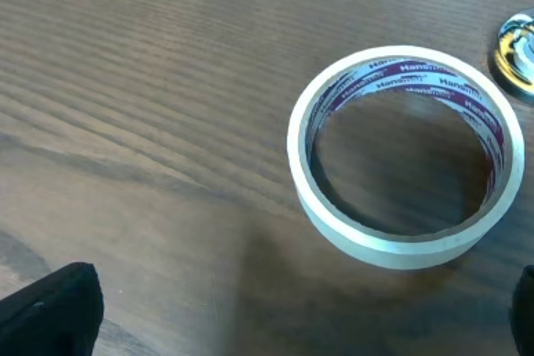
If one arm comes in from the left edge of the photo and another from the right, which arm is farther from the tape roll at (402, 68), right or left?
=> left
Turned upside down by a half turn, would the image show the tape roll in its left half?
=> yes
